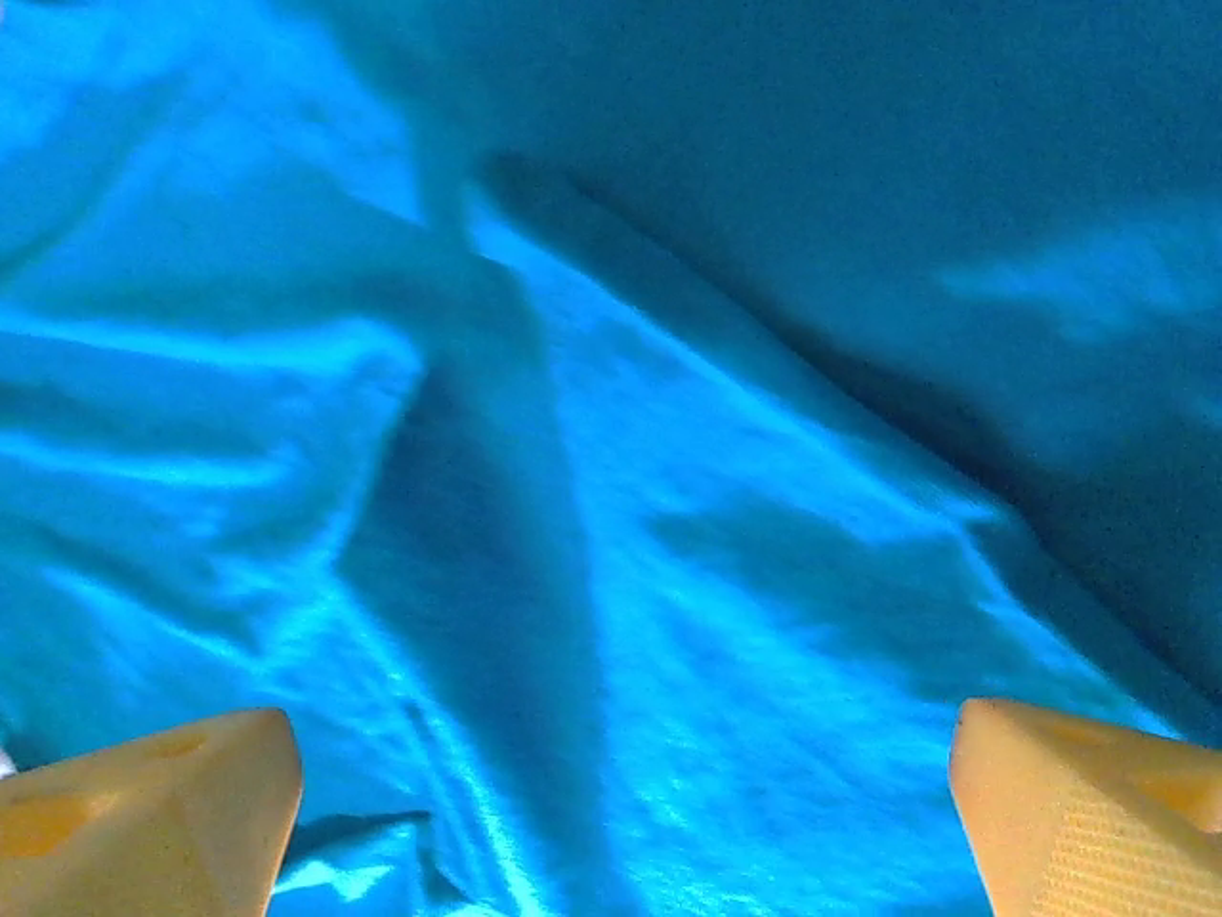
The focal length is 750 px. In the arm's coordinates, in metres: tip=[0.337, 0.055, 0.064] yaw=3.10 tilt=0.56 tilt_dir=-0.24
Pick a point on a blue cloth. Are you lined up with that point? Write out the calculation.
Blue cloth: at (621, 530)
Spot straight below the gripper: (755, 592)
Gap right in the image ≈ -0.025 m
Gap up in the image ≈ 0.007 m
Image right, in the arm's axes = (cos(yaw), sin(yaw)) = (cos(3.10), sin(3.10)) = (-0.999, 0.042)
Image up, in the arm's axes = (-sin(yaw), cos(yaw)) = (-0.042, -0.999)
Move = gap right * image right + gap up * image up = -0.025 * (-0.999, 0.042) + 0.007 * (-0.042, -0.999) = (0.025, -0.008) m
Goal = tip + move = (0.337, 0.055) + (0.025, -0.008) = (0.362, 0.047) m
Distance to move = sqrt(0.025^2 + (-0.008)^2) = 0.026 m
Lined up (within 0.02 m)? 0.026 >= 0.02, so no
